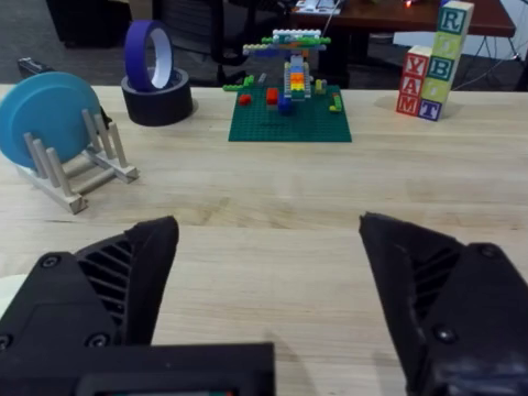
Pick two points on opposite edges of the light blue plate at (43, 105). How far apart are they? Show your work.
Actual size ≈ 9.4 cm
Opposite edges: (0, 103), (87, 134)
Apparent size = √((87 − 0)² + (134 − 103)²) = 92 px
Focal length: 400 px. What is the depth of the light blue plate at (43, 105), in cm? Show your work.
Distance = focal length × actual size / apparent size = 400 × 9.4 / 92 = 40.9 cm
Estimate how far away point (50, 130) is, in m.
0.430
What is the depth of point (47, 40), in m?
3.414
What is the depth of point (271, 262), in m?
0.367
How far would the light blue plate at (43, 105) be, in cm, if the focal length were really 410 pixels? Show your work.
Distance = focal length × actual size / apparent size = 410 × 9.4 / 92 = 41.9 cm
